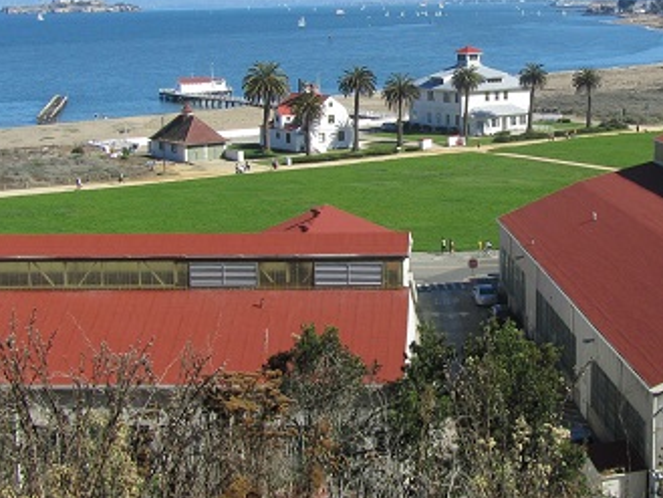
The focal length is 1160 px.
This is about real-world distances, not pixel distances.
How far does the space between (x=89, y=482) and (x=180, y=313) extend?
22767 mm

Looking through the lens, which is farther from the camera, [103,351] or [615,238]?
[615,238]

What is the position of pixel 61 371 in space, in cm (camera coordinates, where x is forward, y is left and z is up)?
(2708, 609, -277)

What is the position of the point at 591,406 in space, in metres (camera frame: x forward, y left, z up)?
(27.39, -6.17, -3.73)

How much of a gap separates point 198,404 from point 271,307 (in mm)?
18090

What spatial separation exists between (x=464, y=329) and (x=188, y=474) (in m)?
27.4

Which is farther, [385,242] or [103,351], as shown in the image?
[385,242]

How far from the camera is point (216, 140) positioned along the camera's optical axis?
7735cm

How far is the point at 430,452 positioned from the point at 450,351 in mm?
9599

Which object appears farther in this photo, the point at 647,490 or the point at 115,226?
the point at 115,226

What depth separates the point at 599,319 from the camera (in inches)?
1076

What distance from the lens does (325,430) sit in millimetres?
16829

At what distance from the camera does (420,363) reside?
22947 mm

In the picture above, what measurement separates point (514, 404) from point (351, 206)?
38.7 meters

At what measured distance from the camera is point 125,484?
7.79 metres

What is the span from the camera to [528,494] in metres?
9.74

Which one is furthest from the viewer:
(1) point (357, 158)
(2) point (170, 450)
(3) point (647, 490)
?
(1) point (357, 158)

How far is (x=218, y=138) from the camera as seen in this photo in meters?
77.7

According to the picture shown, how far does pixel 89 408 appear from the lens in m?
9.28

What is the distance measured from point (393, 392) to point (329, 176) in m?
45.6

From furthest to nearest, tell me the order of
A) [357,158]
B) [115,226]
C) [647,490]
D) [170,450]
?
[357,158]
[115,226]
[647,490]
[170,450]

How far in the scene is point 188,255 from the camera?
3074cm

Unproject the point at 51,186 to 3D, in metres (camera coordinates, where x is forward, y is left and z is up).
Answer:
(68.42, 16.11, 3.65)
